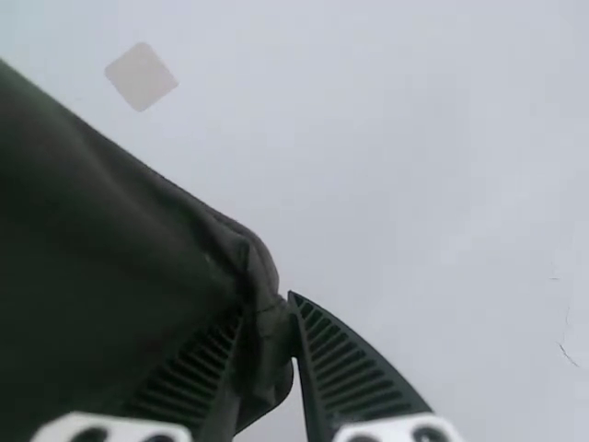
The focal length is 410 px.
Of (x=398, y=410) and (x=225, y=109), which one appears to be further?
(x=225, y=109)

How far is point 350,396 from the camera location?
0.279ft

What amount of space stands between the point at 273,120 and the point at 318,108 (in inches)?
1.94

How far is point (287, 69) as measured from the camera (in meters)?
0.43

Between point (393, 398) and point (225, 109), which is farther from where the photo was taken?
point (225, 109)

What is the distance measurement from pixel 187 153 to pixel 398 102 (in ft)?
0.75

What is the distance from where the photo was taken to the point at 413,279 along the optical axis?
45.2 centimetres

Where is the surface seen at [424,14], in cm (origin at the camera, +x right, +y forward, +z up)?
(12.3, 42.2, 21.0)

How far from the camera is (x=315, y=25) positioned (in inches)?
16.82

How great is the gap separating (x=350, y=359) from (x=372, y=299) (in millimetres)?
371

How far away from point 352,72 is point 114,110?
0.26m

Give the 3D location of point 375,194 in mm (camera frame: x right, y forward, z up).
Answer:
(78, 443, 29)

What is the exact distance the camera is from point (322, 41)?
0.43 metres

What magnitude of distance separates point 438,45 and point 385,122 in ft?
0.30

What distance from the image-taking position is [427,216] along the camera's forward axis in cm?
44.3

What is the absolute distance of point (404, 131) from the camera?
1.424ft

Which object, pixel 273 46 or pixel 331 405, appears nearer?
pixel 331 405

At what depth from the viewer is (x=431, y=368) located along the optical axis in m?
0.46

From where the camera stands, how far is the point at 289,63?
432 millimetres

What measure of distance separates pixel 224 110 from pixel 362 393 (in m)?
0.40

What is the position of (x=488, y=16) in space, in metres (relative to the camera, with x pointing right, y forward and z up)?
(0.186, 0.419, 0.207)
